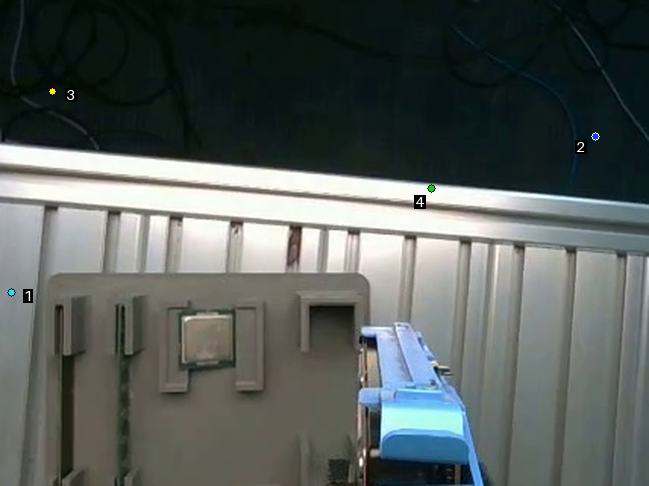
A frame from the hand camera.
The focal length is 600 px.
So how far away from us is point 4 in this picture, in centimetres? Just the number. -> 42.0
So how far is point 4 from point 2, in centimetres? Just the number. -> 105.4
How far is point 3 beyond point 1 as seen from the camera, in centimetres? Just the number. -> 84.5
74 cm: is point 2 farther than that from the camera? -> Yes.
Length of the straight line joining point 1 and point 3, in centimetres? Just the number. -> 97.1
